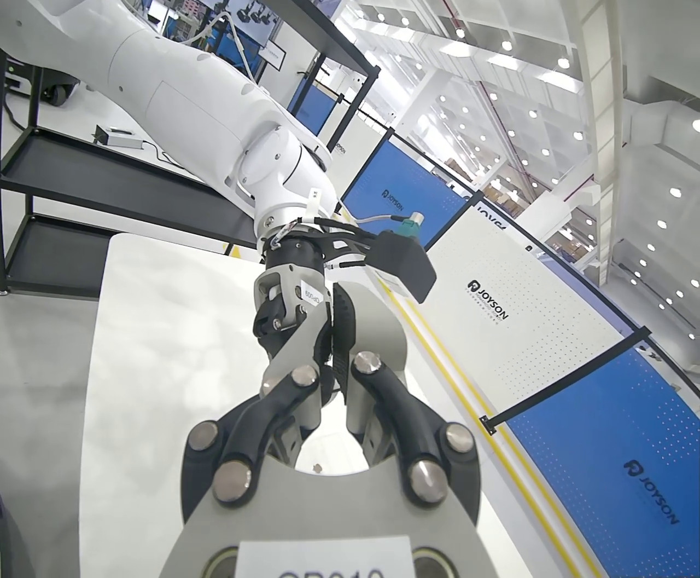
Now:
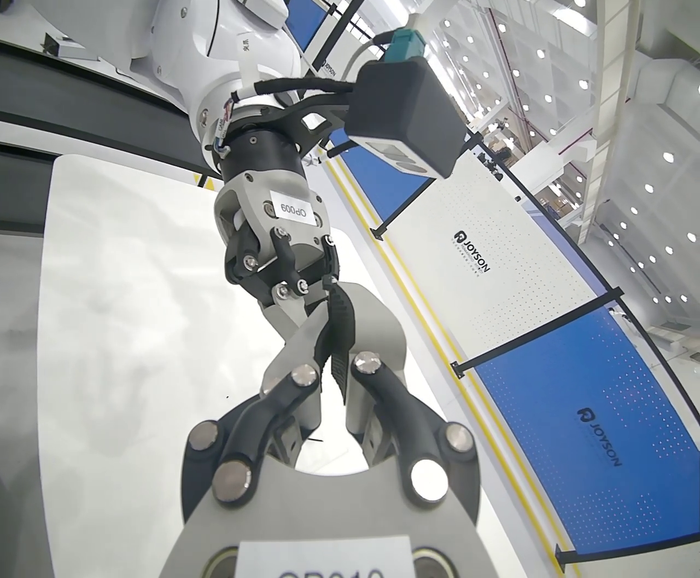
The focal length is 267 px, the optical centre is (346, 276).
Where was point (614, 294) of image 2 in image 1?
[642, 334]
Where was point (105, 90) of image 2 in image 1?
[150, 175]
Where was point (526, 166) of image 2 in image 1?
[532, 215]
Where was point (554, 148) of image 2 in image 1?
[558, 196]
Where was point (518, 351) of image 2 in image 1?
[551, 403]
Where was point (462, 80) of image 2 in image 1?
[461, 145]
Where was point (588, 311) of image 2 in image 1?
[618, 354]
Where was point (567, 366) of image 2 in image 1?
[607, 417]
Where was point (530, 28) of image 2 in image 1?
[519, 93]
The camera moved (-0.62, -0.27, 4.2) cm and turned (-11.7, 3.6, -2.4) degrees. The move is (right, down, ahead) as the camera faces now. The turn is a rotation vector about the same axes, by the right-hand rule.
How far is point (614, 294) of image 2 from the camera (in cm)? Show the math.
Same point in image 1: (642, 334)
Lens distortion: too large to triangulate
Depth: about 129.0 cm
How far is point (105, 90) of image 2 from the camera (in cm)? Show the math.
Same point in image 1: (150, 175)
Lens distortion: too large to triangulate
Depth: about 69.8 cm
